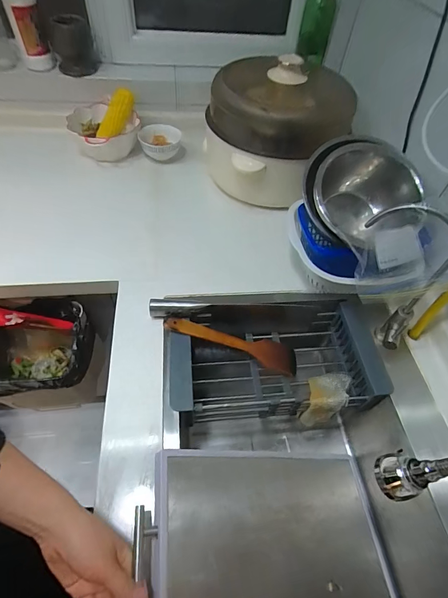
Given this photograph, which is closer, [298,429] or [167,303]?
[167,303]

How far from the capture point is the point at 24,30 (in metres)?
0.73

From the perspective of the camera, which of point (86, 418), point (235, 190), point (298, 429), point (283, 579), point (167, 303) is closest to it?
point (283, 579)

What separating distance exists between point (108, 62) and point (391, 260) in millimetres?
927

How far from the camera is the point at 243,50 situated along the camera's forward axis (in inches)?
36.00

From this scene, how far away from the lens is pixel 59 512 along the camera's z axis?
342 mm

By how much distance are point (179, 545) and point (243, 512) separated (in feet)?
0.32

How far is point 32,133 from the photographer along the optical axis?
0.91 m

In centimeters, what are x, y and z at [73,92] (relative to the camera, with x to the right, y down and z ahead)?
(-39.8, -54.6, 86.2)

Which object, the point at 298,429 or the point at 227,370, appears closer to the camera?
the point at 227,370

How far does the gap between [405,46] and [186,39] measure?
0.57 m

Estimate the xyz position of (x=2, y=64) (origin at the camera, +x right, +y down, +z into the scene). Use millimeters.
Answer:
(-530, -559, 779)

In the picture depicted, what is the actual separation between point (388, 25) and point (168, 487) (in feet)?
3.84

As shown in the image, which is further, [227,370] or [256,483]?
[227,370]

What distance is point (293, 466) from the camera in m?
0.54

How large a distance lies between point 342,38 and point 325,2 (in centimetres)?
11.0

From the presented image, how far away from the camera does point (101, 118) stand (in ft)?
2.78

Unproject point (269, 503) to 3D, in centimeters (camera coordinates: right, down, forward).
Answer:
(6.8, 30.4, 48.5)

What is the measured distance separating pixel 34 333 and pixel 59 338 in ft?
0.18

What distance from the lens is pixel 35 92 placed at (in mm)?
842

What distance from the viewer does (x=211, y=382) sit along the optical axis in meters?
0.62

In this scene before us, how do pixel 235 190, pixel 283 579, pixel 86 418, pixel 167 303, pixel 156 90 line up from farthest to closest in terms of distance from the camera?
1. pixel 86 418
2. pixel 156 90
3. pixel 235 190
4. pixel 167 303
5. pixel 283 579

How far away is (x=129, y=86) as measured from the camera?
845mm
